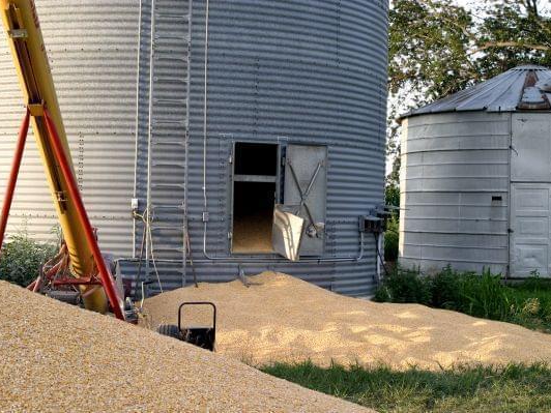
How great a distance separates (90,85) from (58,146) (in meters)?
4.29

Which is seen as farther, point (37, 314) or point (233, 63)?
point (233, 63)

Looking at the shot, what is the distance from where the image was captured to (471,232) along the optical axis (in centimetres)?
1783

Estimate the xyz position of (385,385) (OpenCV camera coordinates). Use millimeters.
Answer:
(993, 1614, 7669)

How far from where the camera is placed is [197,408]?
16.5 feet

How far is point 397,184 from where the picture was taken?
29193 millimetres

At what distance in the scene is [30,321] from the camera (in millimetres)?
6035

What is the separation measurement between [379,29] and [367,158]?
227 centimetres

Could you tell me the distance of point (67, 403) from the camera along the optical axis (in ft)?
15.7

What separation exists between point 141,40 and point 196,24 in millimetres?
829

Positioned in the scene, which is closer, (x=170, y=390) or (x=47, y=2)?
(x=170, y=390)

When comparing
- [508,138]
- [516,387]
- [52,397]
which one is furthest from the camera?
[508,138]

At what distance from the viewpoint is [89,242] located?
319 inches

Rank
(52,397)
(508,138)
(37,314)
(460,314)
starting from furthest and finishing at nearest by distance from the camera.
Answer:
(508,138) → (460,314) → (37,314) → (52,397)

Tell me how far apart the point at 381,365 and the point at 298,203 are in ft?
15.0

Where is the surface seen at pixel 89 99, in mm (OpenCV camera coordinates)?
(-2668, -1531, 12198)

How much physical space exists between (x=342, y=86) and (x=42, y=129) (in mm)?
6125

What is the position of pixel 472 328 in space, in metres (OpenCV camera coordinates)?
(2.53, 1.56, 10.90)

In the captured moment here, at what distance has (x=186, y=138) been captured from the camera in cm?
1219

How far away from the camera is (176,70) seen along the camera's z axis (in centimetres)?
1220

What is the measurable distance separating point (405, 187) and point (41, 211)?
9704 mm

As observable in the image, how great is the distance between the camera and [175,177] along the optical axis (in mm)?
12196
